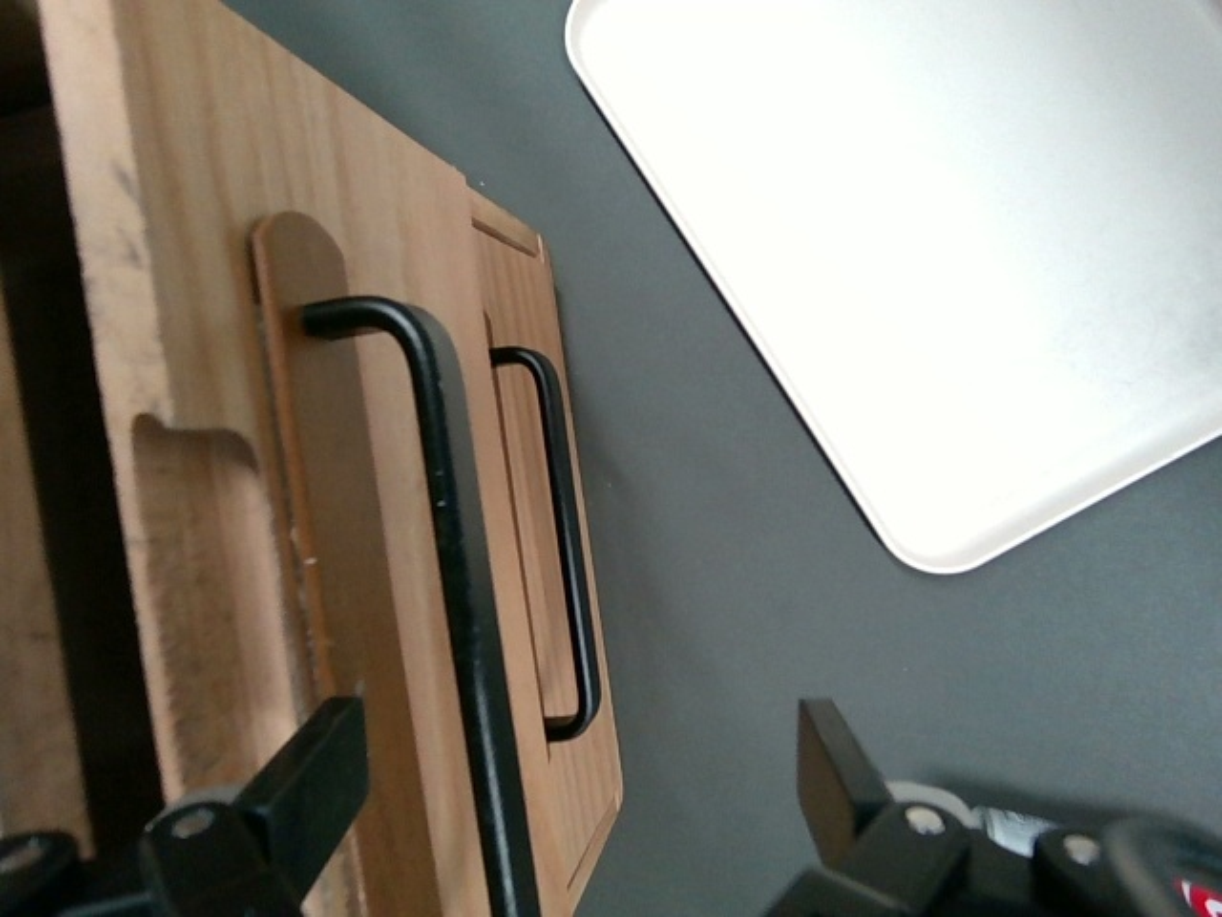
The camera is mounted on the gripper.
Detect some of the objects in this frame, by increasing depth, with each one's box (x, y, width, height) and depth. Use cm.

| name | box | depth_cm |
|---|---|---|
| wooden drawer cabinet | [0, 0, 621, 915] | 16.4 |
| white tray | [567, 0, 655, 573] | 37.8 |

